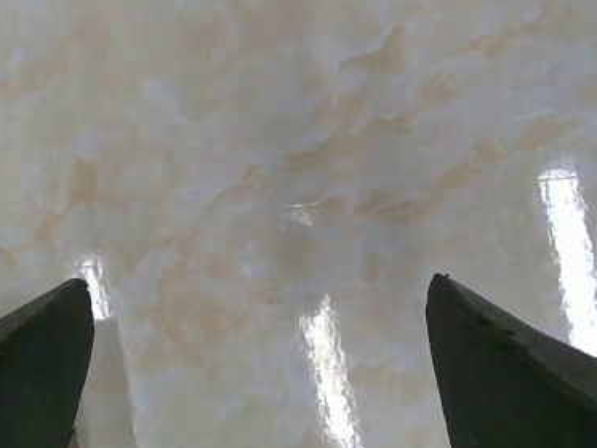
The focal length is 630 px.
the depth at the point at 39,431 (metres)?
0.111 m

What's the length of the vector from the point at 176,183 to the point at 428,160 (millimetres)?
106 mm

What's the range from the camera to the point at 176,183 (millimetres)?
269 mm

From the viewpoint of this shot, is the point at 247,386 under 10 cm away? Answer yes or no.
no

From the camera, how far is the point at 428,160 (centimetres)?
24.9 cm

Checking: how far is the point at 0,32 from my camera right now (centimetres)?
28.1 cm

